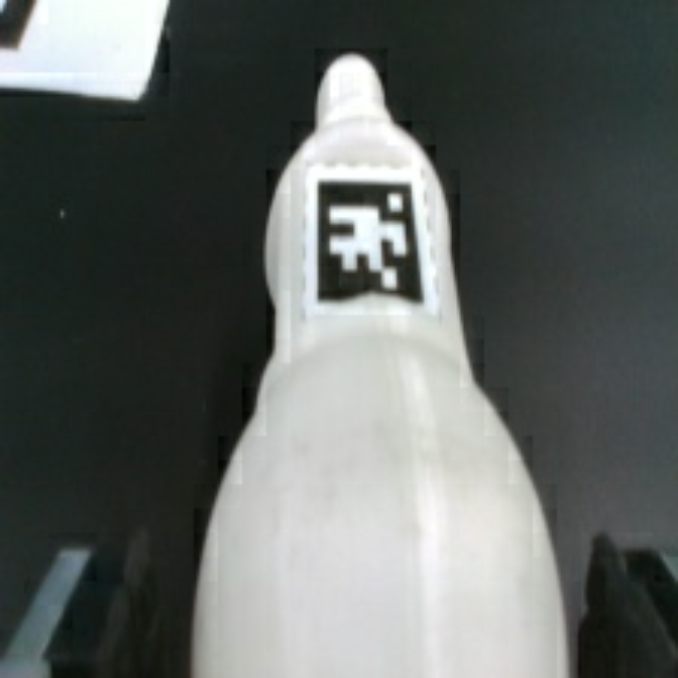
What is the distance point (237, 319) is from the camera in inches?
5.49

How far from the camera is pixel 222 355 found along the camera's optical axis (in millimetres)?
136

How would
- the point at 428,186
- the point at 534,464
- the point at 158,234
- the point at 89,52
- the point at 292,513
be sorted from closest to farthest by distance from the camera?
the point at 292,513
the point at 428,186
the point at 534,464
the point at 158,234
the point at 89,52

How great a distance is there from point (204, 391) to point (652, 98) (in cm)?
16.4

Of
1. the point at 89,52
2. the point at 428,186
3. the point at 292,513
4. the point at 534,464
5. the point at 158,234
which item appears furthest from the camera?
the point at 89,52

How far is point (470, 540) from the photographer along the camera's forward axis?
2.44 inches

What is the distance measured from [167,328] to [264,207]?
0.04 metres

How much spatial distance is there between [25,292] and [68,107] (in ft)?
0.14

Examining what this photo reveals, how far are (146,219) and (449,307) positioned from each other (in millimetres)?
103

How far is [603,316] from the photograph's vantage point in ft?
0.47

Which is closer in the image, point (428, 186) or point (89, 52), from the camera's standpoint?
point (428, 186)

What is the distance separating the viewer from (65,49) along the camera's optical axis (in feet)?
0.57

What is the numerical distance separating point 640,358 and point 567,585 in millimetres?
48

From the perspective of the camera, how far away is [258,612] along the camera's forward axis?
61 millimetres

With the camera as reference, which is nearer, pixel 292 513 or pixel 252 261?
pixel 292 513

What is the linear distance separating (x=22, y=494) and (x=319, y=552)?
10.0 centimetres

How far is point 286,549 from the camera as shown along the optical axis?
0.202 ft

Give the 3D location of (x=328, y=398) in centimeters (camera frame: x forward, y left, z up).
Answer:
(7.0, 0.2, -0.5)

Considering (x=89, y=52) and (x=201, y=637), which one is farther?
(x=89, y=52)

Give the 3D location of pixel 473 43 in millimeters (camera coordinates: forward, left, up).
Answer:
(179, -49, 61)

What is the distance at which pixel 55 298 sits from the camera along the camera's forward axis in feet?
0.46

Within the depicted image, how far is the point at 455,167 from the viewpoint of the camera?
159 millimetres

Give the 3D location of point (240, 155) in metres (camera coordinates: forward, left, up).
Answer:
(0.159, 0.034, 0.033)
